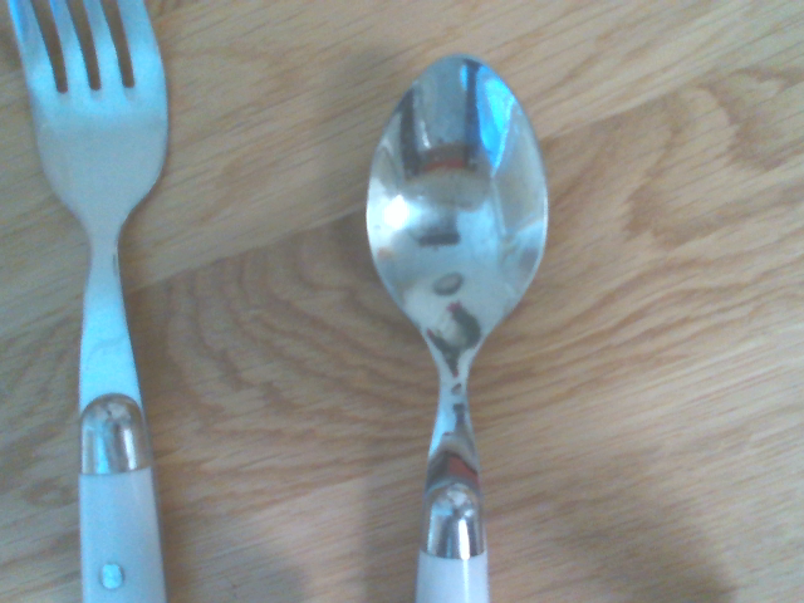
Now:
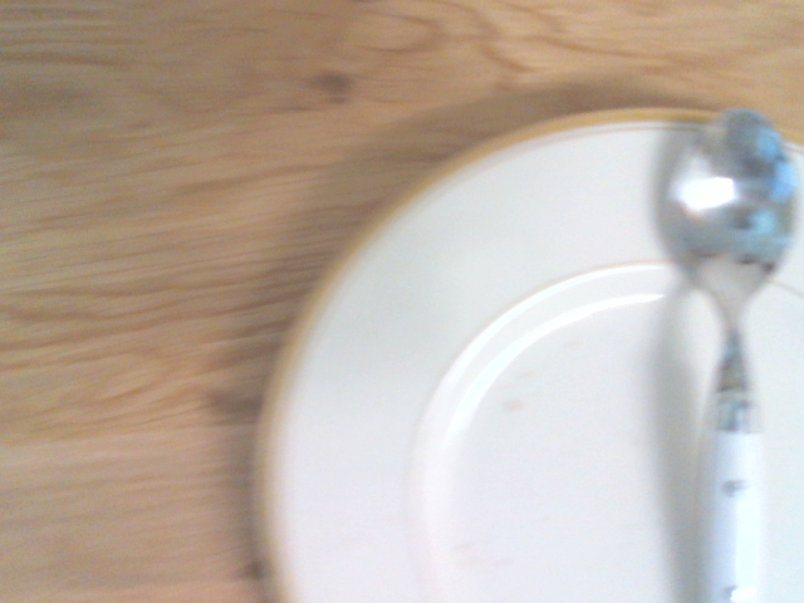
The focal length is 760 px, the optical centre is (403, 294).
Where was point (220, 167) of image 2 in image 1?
out of view
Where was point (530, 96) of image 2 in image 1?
out of view
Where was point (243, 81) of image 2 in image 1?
out of view
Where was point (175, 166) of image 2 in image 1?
out of view
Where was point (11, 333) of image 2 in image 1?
out of view
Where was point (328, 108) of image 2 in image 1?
out of view
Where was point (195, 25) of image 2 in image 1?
out of view
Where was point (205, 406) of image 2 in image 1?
out of view
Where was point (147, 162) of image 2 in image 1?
out of view
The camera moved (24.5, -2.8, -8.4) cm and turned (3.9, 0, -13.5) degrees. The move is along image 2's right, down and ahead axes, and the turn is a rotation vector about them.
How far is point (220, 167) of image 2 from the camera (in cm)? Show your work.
In image 1: out of view, so can't triangulate
Estimated depth ≈ 20.7 cm
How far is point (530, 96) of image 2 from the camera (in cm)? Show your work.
In image 1: out of view, so can't triangulate
Estimated depth ≈ 21.0 cm
